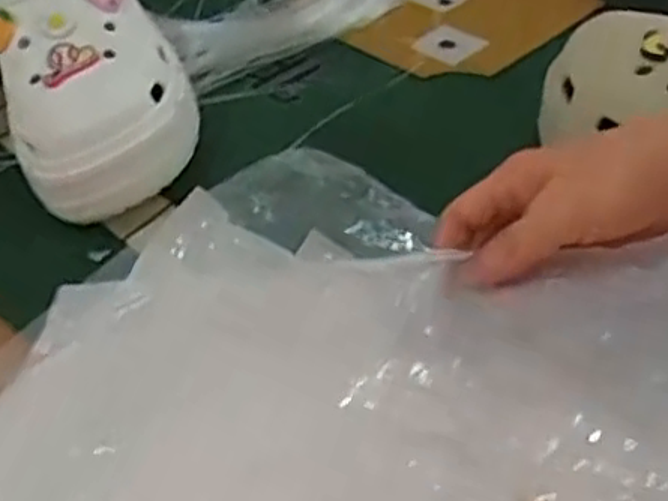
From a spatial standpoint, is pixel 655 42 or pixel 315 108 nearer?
pixel 655 42

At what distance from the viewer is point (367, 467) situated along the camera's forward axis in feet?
1.008

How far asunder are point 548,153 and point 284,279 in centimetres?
13.4

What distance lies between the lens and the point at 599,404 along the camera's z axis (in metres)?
0.351

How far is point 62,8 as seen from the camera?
1.757 feet

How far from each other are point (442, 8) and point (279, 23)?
14.9 cm

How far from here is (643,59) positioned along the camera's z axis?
49.1cm

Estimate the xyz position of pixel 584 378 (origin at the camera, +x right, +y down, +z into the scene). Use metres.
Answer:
(0.097, 0.049, 0.359)

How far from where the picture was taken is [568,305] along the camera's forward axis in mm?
379

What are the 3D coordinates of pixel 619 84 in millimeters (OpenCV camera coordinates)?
(155, -91, 494)

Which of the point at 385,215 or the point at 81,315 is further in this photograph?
the point at 385,215

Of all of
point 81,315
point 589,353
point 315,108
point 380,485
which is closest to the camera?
point 380,485

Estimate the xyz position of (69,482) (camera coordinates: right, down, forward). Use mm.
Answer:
(-89, 78, 309)

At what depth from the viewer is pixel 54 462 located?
0.321m

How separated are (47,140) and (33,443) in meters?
0.225

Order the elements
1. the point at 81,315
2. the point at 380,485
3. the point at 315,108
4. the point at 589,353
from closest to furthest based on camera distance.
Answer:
the point at 380,485, the point at 589,353, the point at 81,315, the point at 315,108

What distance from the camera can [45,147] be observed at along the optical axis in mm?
510

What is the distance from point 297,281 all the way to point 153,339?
7.4 cm

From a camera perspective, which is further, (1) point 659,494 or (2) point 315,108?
(2) point 315,108

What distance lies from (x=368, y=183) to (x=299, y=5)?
0.233m

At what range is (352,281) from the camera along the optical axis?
1.369 feet

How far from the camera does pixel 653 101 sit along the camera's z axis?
1.575ft

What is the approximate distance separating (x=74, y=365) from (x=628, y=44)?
1.119 ft
